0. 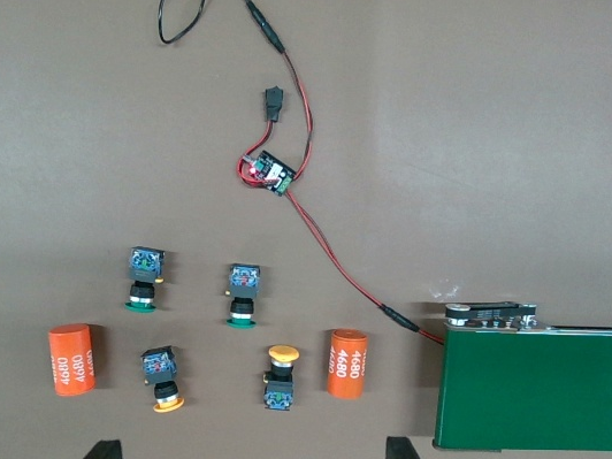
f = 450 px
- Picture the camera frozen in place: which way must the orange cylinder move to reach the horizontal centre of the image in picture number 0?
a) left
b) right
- b
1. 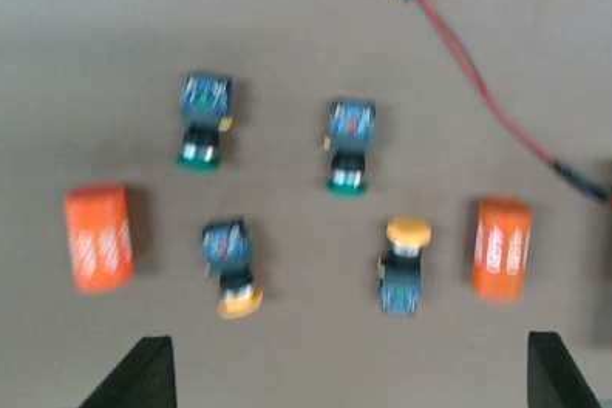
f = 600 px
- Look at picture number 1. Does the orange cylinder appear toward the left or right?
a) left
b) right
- b
